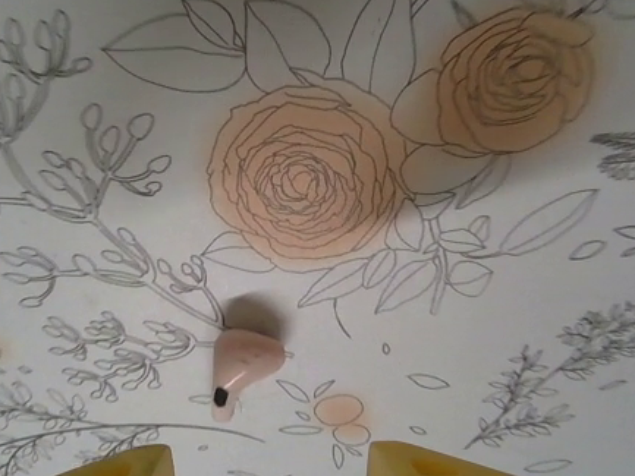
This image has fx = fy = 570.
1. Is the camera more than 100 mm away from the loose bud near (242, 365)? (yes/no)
yes
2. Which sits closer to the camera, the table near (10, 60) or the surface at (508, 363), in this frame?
the table near (10, 60)
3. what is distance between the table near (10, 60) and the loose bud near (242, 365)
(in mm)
78 mm
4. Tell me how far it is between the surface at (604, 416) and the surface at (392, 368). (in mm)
55 mm
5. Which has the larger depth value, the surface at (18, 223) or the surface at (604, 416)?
the surface at (604, 416)
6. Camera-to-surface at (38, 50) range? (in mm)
102 mm
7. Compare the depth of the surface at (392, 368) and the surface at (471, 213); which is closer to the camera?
the surface at (471, 213)
